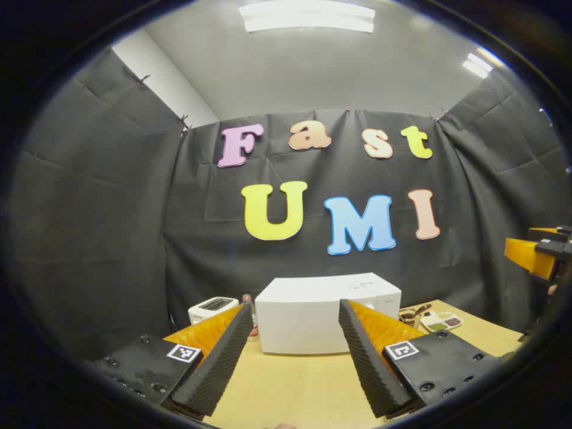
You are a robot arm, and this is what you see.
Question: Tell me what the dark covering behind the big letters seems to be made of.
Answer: It seems to be made of fabric, with visible creases and folds.

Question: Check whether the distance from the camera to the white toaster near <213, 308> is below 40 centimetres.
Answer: No.

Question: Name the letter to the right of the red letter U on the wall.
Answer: The letter U is yellow rather than red, and the letter to its right is M.

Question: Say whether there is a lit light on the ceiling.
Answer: Yes, a bright light is on overhead.

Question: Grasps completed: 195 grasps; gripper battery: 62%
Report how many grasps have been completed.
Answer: 195 grasps have been completed.

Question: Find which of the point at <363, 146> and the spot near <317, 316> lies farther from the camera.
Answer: The point at <363, 146>.

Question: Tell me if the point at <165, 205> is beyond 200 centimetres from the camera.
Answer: No.

